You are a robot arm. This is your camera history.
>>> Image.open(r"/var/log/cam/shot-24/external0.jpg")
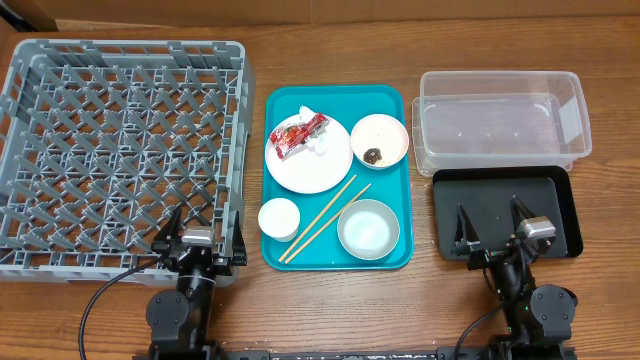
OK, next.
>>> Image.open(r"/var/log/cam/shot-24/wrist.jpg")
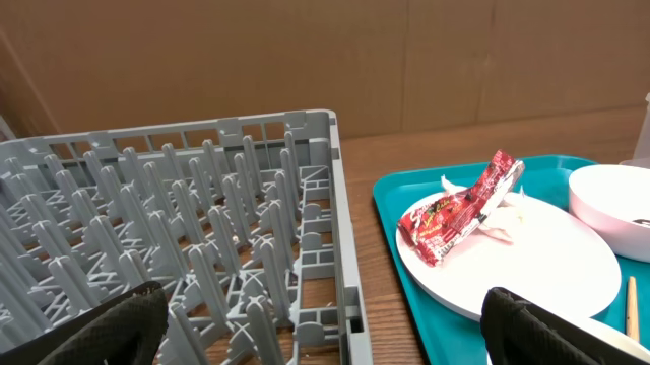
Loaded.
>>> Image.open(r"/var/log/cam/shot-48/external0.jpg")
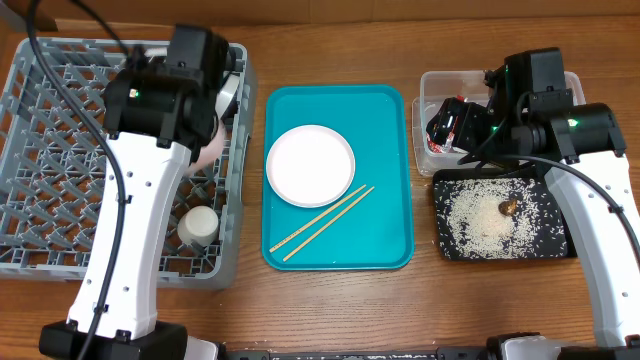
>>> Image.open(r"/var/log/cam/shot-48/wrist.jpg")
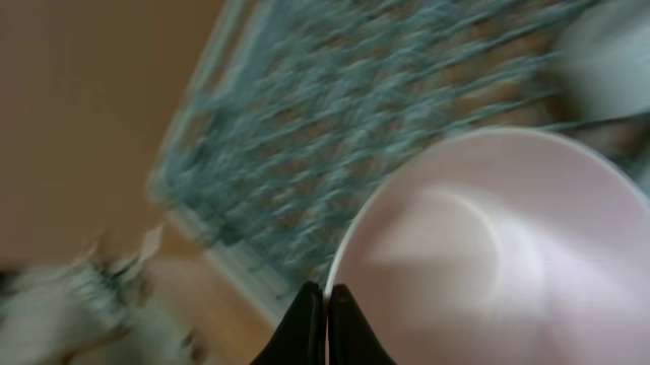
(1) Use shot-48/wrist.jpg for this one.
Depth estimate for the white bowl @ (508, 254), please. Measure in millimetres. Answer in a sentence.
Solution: The z-distance from the camera to the white bowl @ (508, 254) is 134 mm.
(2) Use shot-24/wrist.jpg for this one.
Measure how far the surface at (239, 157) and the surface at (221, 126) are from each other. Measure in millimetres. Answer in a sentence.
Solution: The Euclidean distance from the surface at (239, 157) to the surface at (221, 126) measures 106 mm.
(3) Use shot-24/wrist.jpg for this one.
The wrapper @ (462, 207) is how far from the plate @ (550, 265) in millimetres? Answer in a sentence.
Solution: The distance from the plate @ (550, 265) to the wrapper @ (462, 207) is 92 mm.
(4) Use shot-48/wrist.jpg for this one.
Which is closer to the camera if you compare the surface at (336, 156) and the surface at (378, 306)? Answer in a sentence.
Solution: In the depth comparison of the surface at (336, 156) and the surface at (378, 306), the closer one is the surface at (378, 306).
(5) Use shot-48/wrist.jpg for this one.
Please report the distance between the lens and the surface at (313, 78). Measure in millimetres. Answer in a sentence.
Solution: Looking through the camera, the surface at (313, 78) is about 451 mm away.
